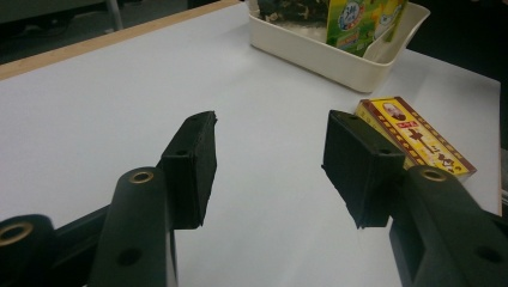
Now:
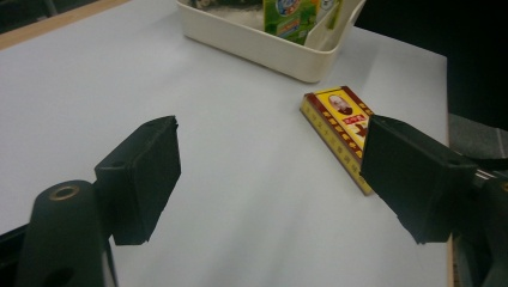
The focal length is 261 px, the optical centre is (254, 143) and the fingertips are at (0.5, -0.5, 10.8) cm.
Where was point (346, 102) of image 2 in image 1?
[400, 110]
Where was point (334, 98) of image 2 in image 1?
[389, 106]
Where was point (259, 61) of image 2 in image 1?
[318, 71]
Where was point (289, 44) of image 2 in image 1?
[348, 56]
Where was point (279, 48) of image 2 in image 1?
[338, 59]
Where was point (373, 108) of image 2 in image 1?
[425, 117]
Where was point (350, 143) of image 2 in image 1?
[403, 143]
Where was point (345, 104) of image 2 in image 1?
[398, 111]
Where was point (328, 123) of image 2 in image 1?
[383, 125]
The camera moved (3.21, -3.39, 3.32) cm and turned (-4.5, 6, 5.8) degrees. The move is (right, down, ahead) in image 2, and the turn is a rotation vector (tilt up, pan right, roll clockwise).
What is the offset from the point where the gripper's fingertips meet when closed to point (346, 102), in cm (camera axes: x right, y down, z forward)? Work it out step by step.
Same point in image 1: (400, 110)
Lens distortion: small
With the camera's turn undone = (400, 110) rotated by (4.5, -6, -5.8) degrees = (363, 78)
Shift in y = 78 − 102 = -24 px
Pixels from centre = 78 − 143 = -65 px
Depth = (focal length × move down − pixels from centre × move ahead) / shift = (261 × (-3.39) − (-65) × 3.32) / (-24) = (-884.79 − (-215.8)) / (-24) = -668.99 / (-24) = 27.9 cm
Right of the camera ≈ 10.0 cm
Down from the camera ≈ -4.5 cm
From the fingertips = (right, down, depth) − fingertips = (10.0, -4.5, 27.9) − (0.5, -0.5, 10.8) = (9.5, -4.0, 17.1) cm
Between the fingers? no
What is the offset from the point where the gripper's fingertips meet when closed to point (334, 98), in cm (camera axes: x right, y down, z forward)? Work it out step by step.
Same point in image 1: (389, 106)
Lens distortion: small
With the camera's turn undone = (389, 106) rotated by (4.5, -6, -5.8) degrees = (353, 75)
Shift in y = 75 − 98 = -23 px
Pixels from centre = 75 − 143 = -68 px
Depth = (focal length × move down − pixels from centre × move ahead) / shift = (261 × (-3.39) − (-68) × 3.32) / (-23) = (-884.79 − (-225.76)) / (-23) = -659.03 / (-23) = 28.7 cm
Right of the camera = (x − centre x) × depth / focal length = (334 − 254) × 28.7 / 261 = 8.8 cm
Down from the camera = (y − centre y) × depth / focal length = (98 − 143) × 28.7 / 261 = -4.9 cm
From the fingertips = (right, down, depth) − fingertips = (8.8, -4.9, 28.7) − (0.5, -0.5, 10.8) = (8.3, -4.4, 17.9) cm
Between the fingers? no
